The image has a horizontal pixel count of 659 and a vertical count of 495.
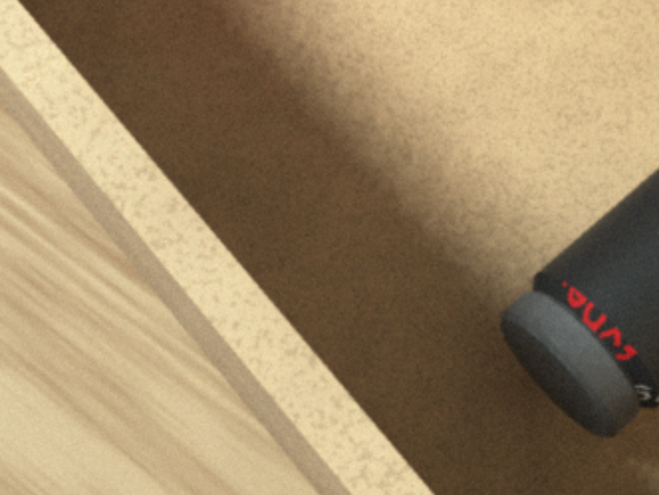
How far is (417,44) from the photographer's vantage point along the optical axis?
1.594 feet

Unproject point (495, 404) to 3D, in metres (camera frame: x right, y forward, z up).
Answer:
(0.061, 0.449, -0.057)

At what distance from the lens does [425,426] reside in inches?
17.61

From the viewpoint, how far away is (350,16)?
19.27 inches

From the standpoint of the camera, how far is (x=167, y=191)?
0.800ft

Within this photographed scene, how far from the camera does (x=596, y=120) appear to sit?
0.48 m

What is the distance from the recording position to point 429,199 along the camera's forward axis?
46.9cm

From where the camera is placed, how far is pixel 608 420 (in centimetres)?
40.2

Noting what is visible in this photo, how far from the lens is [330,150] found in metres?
0.47

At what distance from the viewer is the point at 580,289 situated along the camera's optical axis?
0.40m
